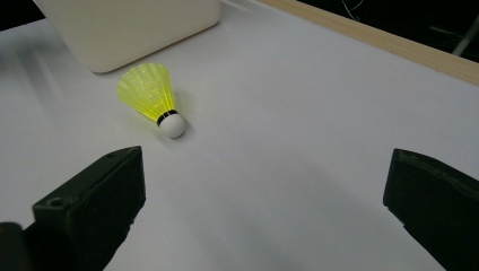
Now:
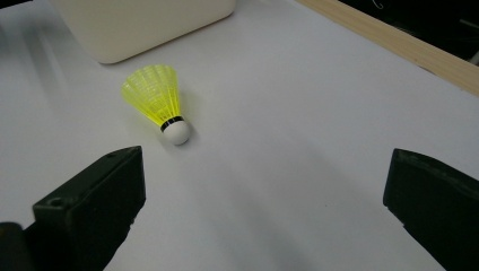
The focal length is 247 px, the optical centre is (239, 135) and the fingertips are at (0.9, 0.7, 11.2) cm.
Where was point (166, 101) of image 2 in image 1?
[161, 96]
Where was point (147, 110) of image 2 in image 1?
[143, 106]
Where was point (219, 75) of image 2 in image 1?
[210, 75]
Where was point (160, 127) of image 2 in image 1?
[156, 121]
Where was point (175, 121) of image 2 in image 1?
[170, 114]
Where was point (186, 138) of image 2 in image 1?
[182, 131]
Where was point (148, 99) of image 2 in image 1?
[144, 95]
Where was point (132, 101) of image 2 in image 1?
[128, 98]
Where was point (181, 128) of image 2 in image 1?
[176, 121]
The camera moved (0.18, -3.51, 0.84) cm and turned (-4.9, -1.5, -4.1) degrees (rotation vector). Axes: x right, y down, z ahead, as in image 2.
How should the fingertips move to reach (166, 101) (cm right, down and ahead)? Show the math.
In image 1: (161, 96)
Lens distortion: small
With the camera's turn undone = (161, 96) rotated by (4.9, 1.5, 4.1) degrees = (170, 69)
Parallax in y = 69 - 101 = -32 px
Pixels from centre = 69 - 135 = -66 px
Depth = (focal length * move down - pixels from centre * move ahead) / parallax = (247 * (-3.51) - (-66) * 0.84) / (-32) = (-866.97 - (-55.44)) / (-32) = -811.53 / (-32) = 25.4 cm
Right of the camera = (x - centre x) * depth / focal length = (166 - 239) * 25.4 / 247 = -7.5 cm
Down from the camera = (y - centre y) * depth / focal length = (101 - 135) * 25.4 / 247 = -3.5 cm
Offset = (right, down, depth) - fingertips = (-7.5, -3.5, 25.4) - (0.9, 0.7, 11.2) = (-8.4, -4.2, 14.2) cm
Is that point where the fingertips would close? no
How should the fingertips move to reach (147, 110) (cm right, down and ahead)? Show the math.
In image 1: (143, 106)
Lens distortion: small
With the camera's turn undone = (143, 106) rotated by (4.9, 1.5, 4.1) degrees = (152, 78)
Parallax in y = 78 - 110 = -32 px
Pixels from centre = 78 - 135 = -57 px
Depth = (focal length * move down - pixels from centre * move ahead) / parallax = (247 * (-3.51) - (-57) * 0.84) / (-32) = (-866.97 - (-47.88)) / (-32) = -819.09 / (-32) = 25.6 cm
Right of the camera = (x - centre x) * depth / focal length = (147 - 239) * 25.6 / 247 = -9.5 cm
Down from the camera = (y - centre y) * depth / focal length = (110 - 135) * 25.6 / 247 = -2.6 cm
Offset = (right, down, depth) - fingertips = (-9.5, -2.6, 25.6) - (0.9, 0.7, 11.2) = (-10.4, -3.3, 14.4) cm
Is that point where the fingertips would close? no
